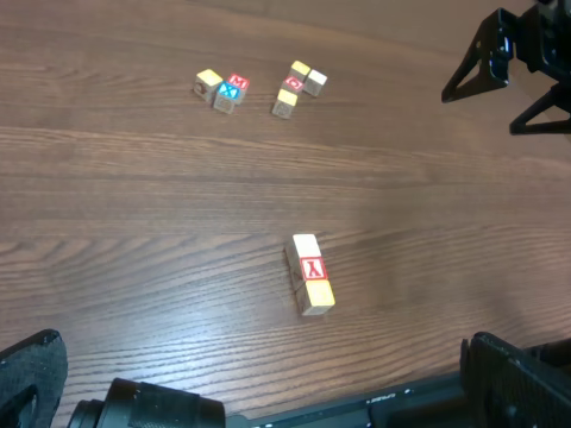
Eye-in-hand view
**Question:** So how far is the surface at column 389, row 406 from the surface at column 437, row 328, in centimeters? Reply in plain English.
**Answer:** About 14.8 centimeters.

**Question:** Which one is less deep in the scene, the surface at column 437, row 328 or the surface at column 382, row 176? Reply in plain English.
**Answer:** The surface at column 437, row 328 sits closer.

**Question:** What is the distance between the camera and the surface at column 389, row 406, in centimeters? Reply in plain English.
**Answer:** Looks like 40.3 centimeters.

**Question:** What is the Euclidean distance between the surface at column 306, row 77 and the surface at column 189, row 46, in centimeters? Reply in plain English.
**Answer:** It's about 21.0 centimeters.

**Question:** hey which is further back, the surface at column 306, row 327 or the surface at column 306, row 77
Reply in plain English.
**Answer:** I'd go with the surface at column 306, row 77.

